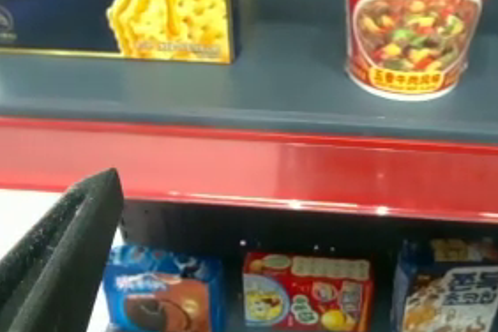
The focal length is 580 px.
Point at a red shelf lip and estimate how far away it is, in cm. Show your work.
Location: (306, 172)
Edges: (358, 212), (363, 138)
Size in the image = sqrt((363 - 358)**2 + (212 - 138)**2) = 74 px
Real size ~ 3.9 cm
Depth = focal length * real size / size in the image = 580 * 3.9 / 74 = 30.6 cm
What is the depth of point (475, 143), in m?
0.302
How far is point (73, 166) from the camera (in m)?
0.312
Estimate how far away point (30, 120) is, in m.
0.307
